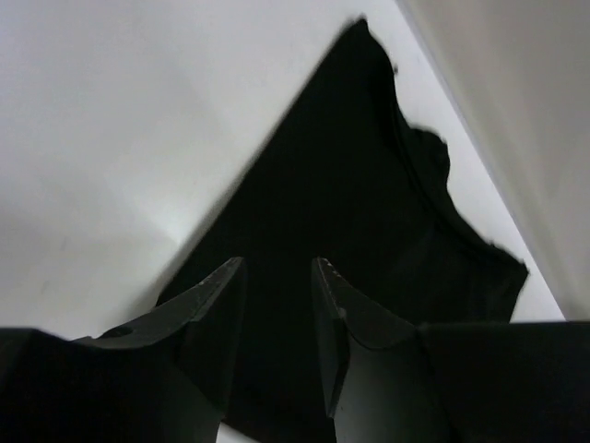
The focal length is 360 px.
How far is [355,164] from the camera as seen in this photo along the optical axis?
309 mm

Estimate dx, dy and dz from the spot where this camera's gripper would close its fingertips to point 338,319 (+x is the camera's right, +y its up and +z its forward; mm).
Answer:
(16, -4, -68)

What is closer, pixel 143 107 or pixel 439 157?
pixel 143 107

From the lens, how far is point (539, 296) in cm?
55.2

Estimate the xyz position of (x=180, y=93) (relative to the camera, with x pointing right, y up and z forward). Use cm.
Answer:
(-6.8, 8.4, 22.6)

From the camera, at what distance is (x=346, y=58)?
301 mm

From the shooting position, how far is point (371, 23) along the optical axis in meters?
0.324

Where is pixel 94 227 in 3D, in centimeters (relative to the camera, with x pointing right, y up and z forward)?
(-10.9, 0.0, 20.0)

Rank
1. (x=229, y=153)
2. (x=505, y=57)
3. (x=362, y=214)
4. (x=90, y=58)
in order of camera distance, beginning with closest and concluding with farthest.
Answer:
(x=90, y=58), (x=229, y=153), (x=362, y=214), (x=505, y=57)

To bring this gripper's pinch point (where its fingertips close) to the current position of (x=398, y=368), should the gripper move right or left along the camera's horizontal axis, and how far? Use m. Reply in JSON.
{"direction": "right", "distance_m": 0.019}

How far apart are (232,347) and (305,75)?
0.229m

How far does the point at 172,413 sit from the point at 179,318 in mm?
22

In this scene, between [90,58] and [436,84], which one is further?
[436,84]

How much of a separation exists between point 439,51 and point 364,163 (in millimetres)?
175

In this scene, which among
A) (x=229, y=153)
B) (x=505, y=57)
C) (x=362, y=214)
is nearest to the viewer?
(x=229, y=153)

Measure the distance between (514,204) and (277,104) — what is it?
399mm

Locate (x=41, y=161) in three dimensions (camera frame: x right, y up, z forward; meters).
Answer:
(-0.129, 0.034, 0.186)

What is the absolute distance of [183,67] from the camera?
22.7 cm

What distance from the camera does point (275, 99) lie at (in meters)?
0.267

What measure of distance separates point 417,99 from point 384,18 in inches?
3.24

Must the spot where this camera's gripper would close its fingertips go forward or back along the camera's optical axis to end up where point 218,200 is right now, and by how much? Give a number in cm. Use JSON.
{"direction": "forward", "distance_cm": 9.3}

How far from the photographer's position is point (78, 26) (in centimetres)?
19.4

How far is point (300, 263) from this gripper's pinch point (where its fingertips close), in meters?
0.130

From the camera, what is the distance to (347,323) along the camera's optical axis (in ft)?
0.258

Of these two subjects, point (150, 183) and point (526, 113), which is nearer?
point (150, 183)

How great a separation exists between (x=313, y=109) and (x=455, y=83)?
0.215m

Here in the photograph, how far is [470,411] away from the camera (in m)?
0.030
